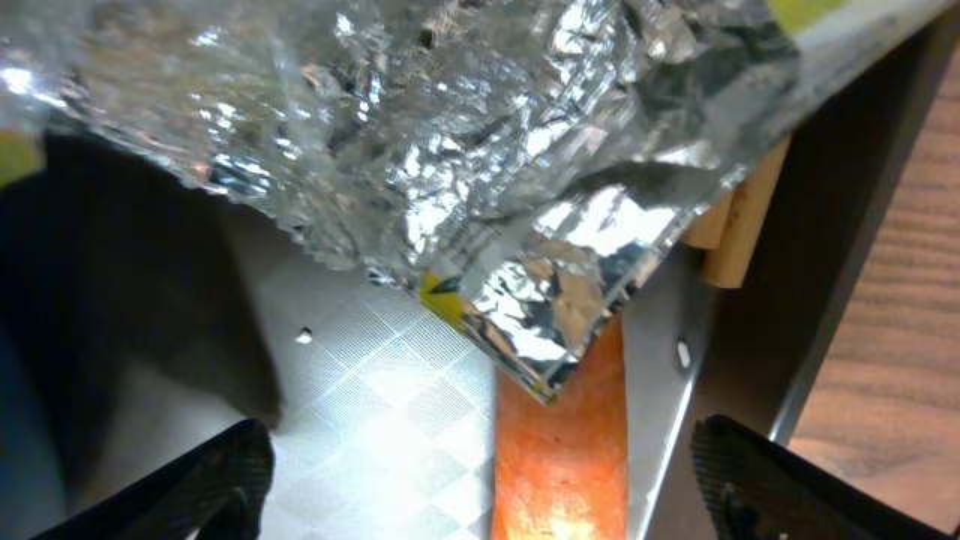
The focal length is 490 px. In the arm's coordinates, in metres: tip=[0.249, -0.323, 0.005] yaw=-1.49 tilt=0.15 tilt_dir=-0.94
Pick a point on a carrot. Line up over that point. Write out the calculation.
Carrot: pixel (561, 440)
Spot straight below the gripper: (473, 409)
Error right in the image ≈ 0.012 m
Error up in the image ≈ 0.010 m, ignoring height (the point only appears below the landing spot because of the viewpoint)
Image right, in the arm's axes = (cos(yaw), sin(yaw)) = (cos(-1.49), sin(-1.49)) = (0.081, -0.997)
Image up, in the arm's axes = (-sin(yaw), cos(yaw)) = (0.997, 0.081)
Move = error right × image right + error up × image up = 0.012 × (0.081, -0.997) + 0.010 × (0.997, 0.081) = (0.011, -0.011) m
Goal = tip + move = (0.249, -0.323) + (0.011, -0.011) = (0.260, -0.334) m
Distance to move = √(0.011² + (-0.011)²) = 0.016 m
Lined up already (within 0.02 m)? 0.016 < 0.02, so yes
